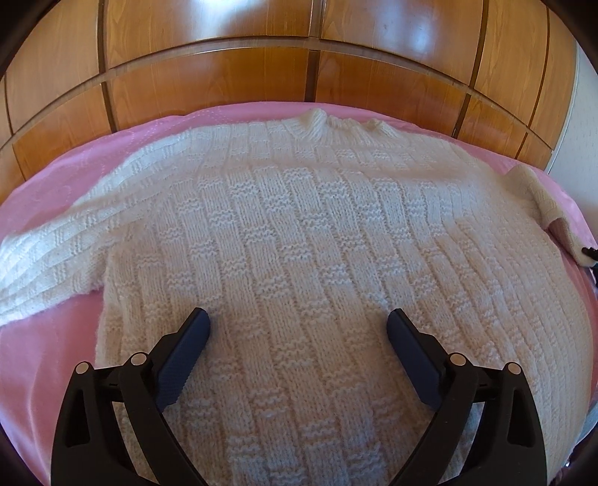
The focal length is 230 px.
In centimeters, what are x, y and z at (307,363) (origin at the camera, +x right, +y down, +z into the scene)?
(0.4, 4.7, 8.9)

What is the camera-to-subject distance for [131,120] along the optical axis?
0.296 meters

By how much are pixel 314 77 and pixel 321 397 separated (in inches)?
17.25

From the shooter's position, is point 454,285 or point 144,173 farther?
point 144,173

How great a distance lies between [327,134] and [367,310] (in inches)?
7.18

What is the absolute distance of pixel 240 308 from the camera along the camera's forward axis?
101 mm

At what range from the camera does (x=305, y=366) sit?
8.8 centimetres

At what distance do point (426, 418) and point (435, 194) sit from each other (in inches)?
5.99

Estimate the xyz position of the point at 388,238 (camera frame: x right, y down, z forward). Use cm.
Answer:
(5.2, -0.7, 12.5)

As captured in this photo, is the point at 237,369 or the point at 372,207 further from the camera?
the point at 372,207

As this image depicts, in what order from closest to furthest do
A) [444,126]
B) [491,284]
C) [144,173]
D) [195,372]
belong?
[195,372] < [491,284] < [144,173] < [444,126]

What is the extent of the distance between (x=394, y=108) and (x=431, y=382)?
19.28 inches

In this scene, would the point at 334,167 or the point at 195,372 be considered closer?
the point at 195,372

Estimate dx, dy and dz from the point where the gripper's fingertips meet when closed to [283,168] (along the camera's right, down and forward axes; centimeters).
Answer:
(-1.0, -9.0, 1.6)

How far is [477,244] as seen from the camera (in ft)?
0.432

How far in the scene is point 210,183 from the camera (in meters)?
0.144

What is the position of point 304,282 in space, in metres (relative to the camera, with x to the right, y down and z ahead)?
(0.003, 0.015, 0.109)

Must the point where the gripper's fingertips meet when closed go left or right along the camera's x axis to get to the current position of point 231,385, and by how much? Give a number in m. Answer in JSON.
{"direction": "left", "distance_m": 0.028}

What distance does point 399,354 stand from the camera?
8.8cm

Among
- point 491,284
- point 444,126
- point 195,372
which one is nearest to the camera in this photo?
point 195,372

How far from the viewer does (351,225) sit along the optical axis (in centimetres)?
12.7

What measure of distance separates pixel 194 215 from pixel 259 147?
92 millimetres

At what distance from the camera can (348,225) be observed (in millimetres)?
127

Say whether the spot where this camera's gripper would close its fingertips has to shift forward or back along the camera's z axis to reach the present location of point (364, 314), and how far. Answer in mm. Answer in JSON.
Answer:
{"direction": "back", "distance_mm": 28}

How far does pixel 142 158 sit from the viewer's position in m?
0.158

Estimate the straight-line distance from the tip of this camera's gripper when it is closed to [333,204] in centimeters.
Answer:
6.6

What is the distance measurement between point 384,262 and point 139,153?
218mm
